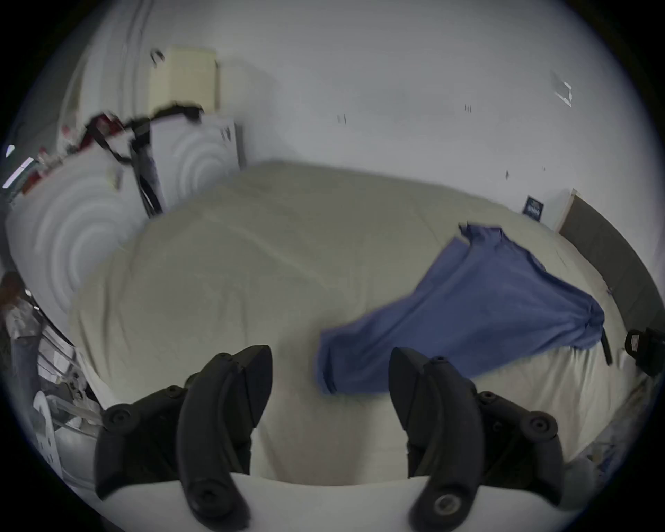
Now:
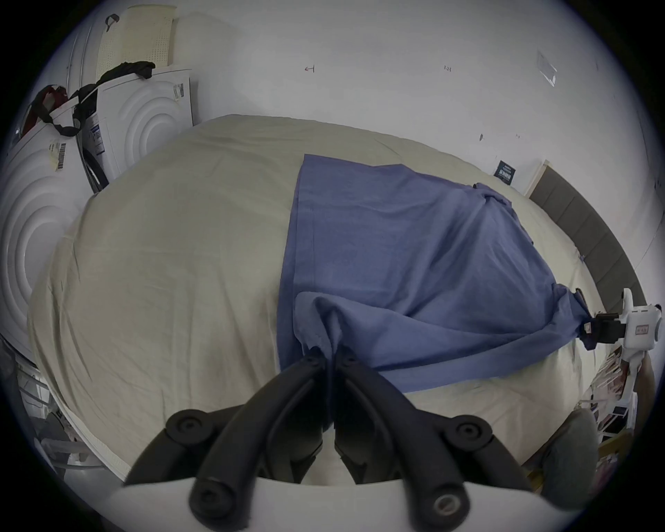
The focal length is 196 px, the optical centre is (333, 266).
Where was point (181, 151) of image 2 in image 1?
[226, 195]
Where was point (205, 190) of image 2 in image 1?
[243, 235]
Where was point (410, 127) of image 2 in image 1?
[437, 171]
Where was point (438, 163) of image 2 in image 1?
[459, 208]
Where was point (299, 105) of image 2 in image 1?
[333, 153]
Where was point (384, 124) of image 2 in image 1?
[412, 170]
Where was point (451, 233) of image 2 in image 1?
[446, 281]
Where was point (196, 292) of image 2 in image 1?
[225, 312]
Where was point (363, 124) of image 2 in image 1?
[393, 170]
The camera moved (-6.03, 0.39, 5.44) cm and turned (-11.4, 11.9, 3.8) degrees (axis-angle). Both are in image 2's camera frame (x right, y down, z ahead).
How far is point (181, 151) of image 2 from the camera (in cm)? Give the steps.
Same point in image 1: (226, 195)
Lens distortion: too large to triangulate
Depth ~ 35.7 cm
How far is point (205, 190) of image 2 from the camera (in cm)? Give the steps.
Same point in image 1: (243, 235)
Lens distortion: too large to triangulate
Depth ~ 25.6 cm
